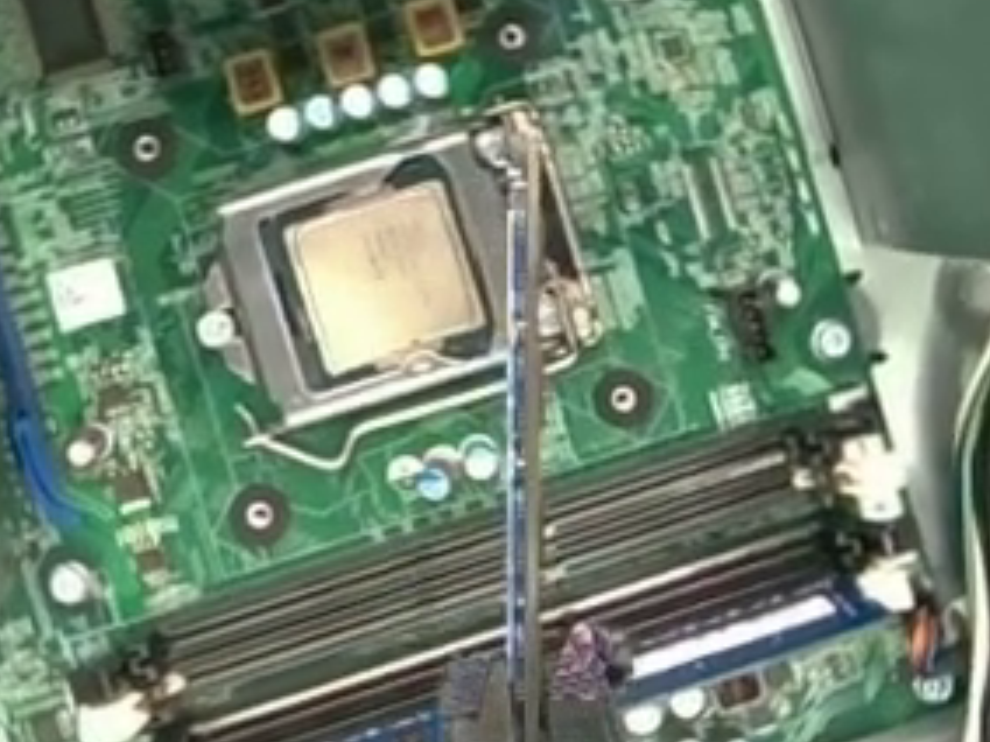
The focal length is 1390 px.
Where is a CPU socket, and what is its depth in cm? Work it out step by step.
Location: (362, 274)
Opposite edges: (339, 170), (404, 395)
Size in the image = √((404 − 339)² + (395 − 170)²) = 234 px
True size ≈ 4.5 cm
Distance = focal length × true size ÷ size in the image = 1390 × 4.5 ÷ 234 = 26.7 cm
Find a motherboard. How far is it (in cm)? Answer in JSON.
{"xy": [5, 169], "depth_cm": 27.1}
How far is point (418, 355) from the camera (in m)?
0.269
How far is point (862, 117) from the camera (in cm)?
26.6
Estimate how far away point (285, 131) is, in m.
0.266
